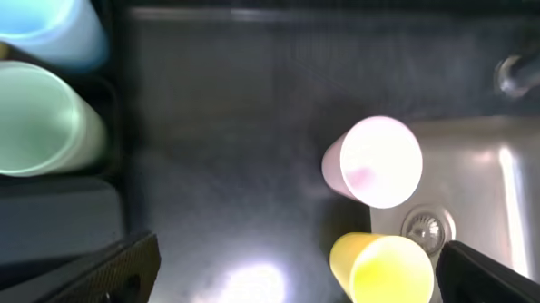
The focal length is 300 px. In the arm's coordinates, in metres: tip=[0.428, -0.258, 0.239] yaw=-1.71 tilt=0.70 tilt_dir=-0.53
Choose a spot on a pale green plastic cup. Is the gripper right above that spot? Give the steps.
Pale green plastic cup: pixel (52, 131)
Spot straight below the gripper: (232, 231)
Offset right in the picture ≈ -0.144 m
Offset up in the picture ≈ 0.074 m
Picture right, in the arm's axes = (cos(yaw), sin(yaw)) = (cos(-1.71), sin(-1.71)) = (-0.139, -0.990)
Picture up, in the arm's axes = (-sin(yaw), cos(yaw)) = (0.990, -0.139)
Move = offset right * picture right + offset up * picture up = -0.144 * (-0.139, -0.990) + 0.074 * (0.990, -0.139) = (0.093, 0.132) m
New position = tip + move = (0.428, -0.258) + (0.093, 0.132) = (0.521, -0.126) m
Distance to move = sqrt(0.093^2 + 0.132^2) = 0.161 m
Lined up (within 0.02 m)? 0.161 >= 0.02, so no
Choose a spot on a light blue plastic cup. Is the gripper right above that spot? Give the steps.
Light blue plastic cup: pixel (52, 27)
Spot straight below the gripper: (232, 231)
Offset right in the picture ≈ -0.133 m
Offset up in the picture ≈ 0.135 m
Picture right, in the arm's axes = (cos(yaw), sin(yaw)) = (cos(-1.71), sin(-1.71)) = (-0.139, -0.990)
Picture up, in the arm's axes = (-sin(yaw), cos(yaw)) = (0.990, -0.139)
Move = offset right * picture right + offset up * picture up = -0.133 * (-0.139, -0.990) + 0.135 * (0.990, -0.139) = (0.152, 0.113) m
New position = tip + move = (0.428, -0.258) + (0.152, 0.113) = (0.580, -0.145) m
Distance to move = sqrt(0.152^2 + 0.113^2) = 0.189 m
Lined up (within 0.02 m)? 0.189 >= 0.02, so no
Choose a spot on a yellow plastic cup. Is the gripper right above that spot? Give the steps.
Yellow plastic cup: pixel (381, 267)
Spot straight below the gripper: (232, 231)
Offset right in the picture ≈ 0.141 m
Offset up in the picture ≈ -0.030 m
Picture right, in the arm's axes = (cos(yaw), sin(yaw)) = (cos(-1.71), sin(-1.71)) = (-0.139, -0.990)
Picture up, in the arm's axes = (-sin(yaw), cos(yaw)) = (0.990, -0.139)
Move = offset right * picture right + offset up * picture up = 0.141 * (-0.139, -0.990) + (-0.030) * (0.990, -0.139) = (-0.049, -0.135) m
New position = tip + move = (0.428, -0.258) + (-0.049, -0.135) = (0.379, -0.393) m
Distance to move = sqrt((-0.049)^2 + (-0.135)^2) = 0.144 m
Lined up (within 0.02 m)? 0.144 >= 0.02, so no
